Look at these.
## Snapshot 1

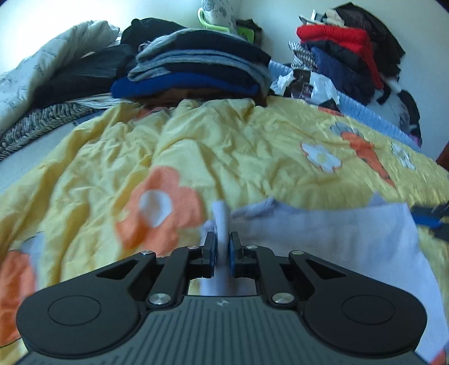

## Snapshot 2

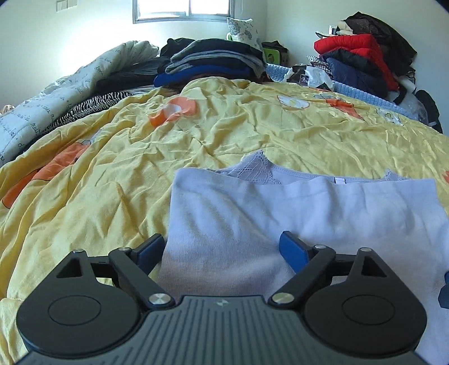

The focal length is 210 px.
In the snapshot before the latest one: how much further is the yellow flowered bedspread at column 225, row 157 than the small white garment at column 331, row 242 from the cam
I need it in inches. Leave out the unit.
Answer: 1.7
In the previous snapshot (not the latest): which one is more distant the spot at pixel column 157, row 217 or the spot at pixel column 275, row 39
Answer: spot at pixel column 275, row 39
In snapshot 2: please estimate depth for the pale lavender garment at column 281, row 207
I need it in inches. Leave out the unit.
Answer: 6.7
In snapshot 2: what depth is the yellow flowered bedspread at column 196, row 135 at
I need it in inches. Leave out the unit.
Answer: 10.7
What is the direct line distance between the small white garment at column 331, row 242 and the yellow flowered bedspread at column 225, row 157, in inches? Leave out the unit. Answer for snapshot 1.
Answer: 5.7
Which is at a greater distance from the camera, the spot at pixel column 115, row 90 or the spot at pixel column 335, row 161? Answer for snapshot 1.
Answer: spot at pixel column 115, row 90
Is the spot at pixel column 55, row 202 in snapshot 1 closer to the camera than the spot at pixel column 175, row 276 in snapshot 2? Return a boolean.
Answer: False
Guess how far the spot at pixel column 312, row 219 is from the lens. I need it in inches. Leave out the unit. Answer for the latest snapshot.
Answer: 6.2
